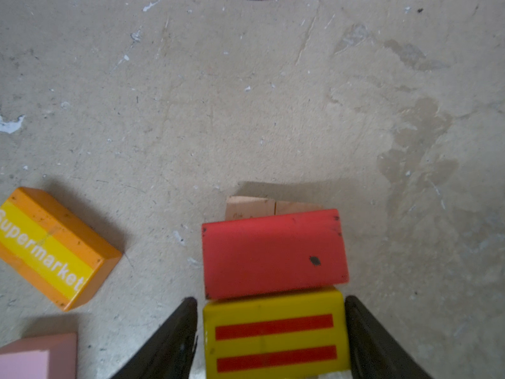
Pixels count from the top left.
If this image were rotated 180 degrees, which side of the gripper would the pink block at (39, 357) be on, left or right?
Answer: Right
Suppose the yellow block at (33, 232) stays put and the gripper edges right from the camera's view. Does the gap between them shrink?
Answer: No
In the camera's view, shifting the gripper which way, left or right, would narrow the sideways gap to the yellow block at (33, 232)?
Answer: Left
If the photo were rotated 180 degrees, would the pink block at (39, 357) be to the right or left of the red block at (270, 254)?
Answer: Right
